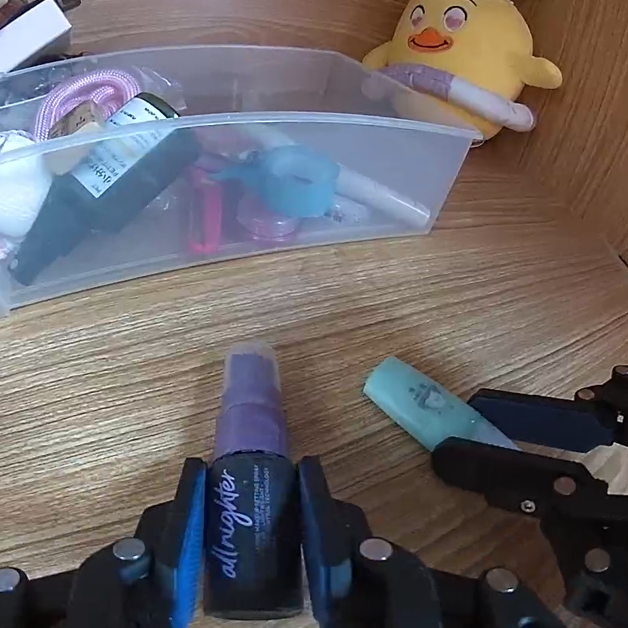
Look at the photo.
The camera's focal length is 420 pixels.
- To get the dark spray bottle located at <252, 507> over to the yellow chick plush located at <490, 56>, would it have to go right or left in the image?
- Right.
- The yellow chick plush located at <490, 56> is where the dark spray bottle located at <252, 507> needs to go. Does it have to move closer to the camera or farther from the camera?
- Farther.
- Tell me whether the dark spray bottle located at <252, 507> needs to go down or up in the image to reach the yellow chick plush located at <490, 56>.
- Up.
